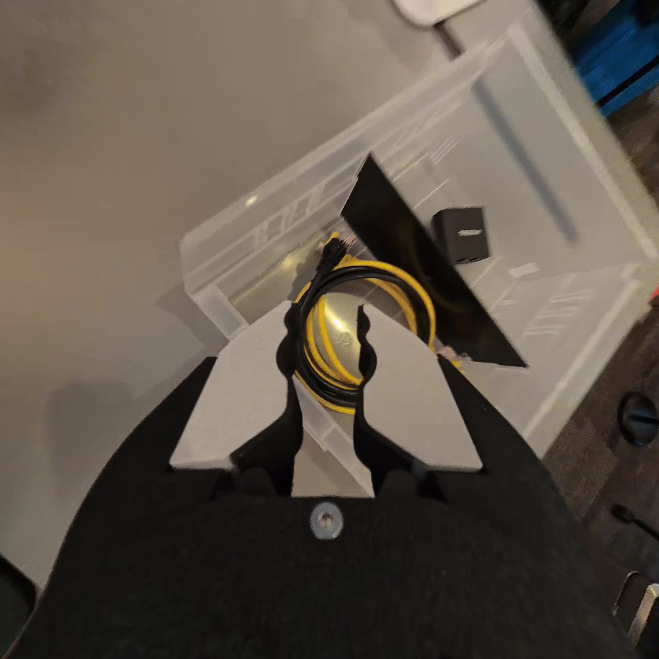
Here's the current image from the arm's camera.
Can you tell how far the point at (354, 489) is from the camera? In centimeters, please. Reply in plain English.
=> It's roughly 24.5 centimetres from the lens.
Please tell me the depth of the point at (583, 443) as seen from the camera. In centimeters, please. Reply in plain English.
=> Estimated at 124.3 centimetres.
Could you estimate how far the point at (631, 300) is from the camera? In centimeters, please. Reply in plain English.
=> I'd say 37.0 centimetres.
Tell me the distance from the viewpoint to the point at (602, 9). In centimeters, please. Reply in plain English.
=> Its depth is about 152.2 centimetres.
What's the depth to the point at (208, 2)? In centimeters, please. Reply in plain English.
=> The point at (208, 2) sits about 24.2 centimetres away.
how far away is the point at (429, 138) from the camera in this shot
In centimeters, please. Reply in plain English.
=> I'd estimate 26.4 centimetres.
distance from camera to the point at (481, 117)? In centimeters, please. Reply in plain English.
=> The depth is 24.4 centimetres.
